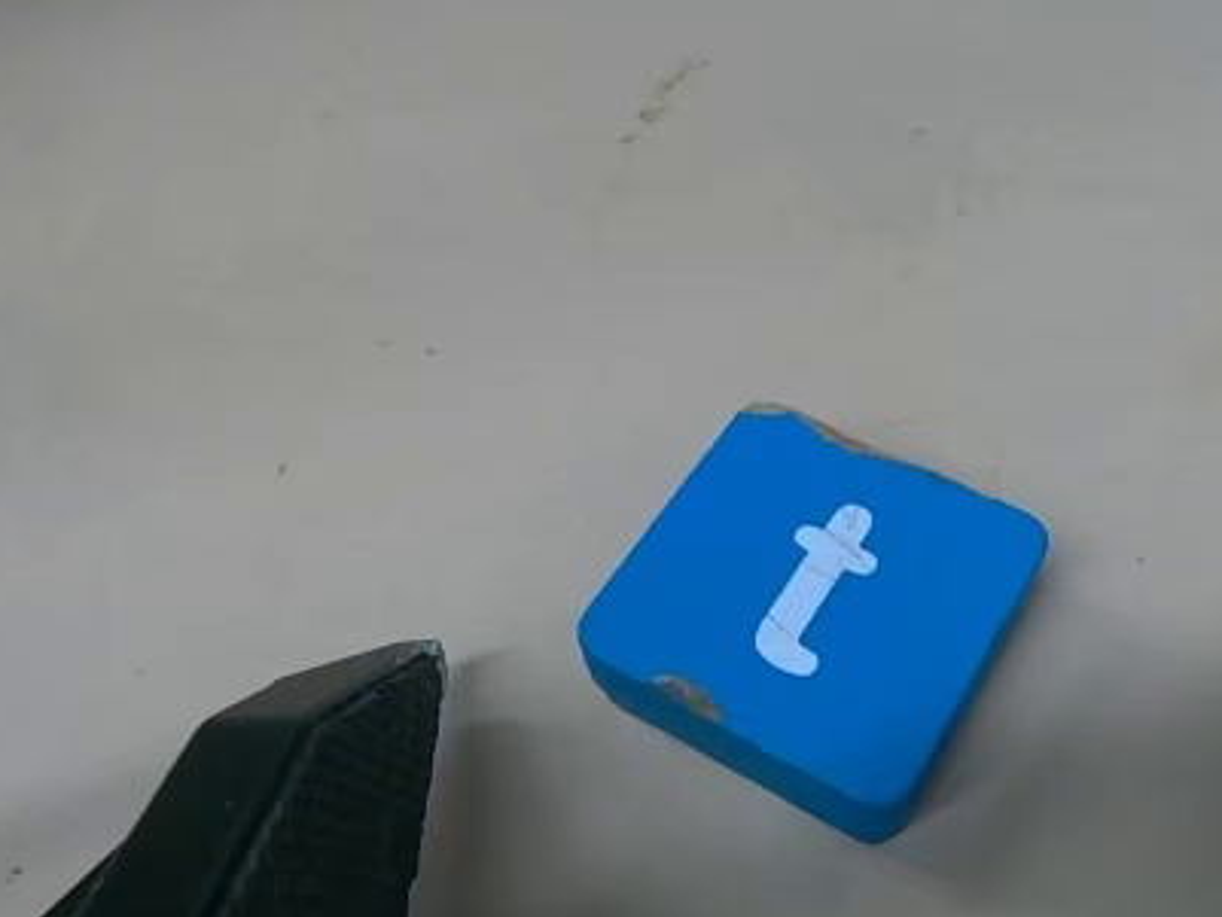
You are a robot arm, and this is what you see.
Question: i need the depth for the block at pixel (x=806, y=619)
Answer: It's about 4.0 inches away.

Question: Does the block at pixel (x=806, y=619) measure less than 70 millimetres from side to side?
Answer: Yes

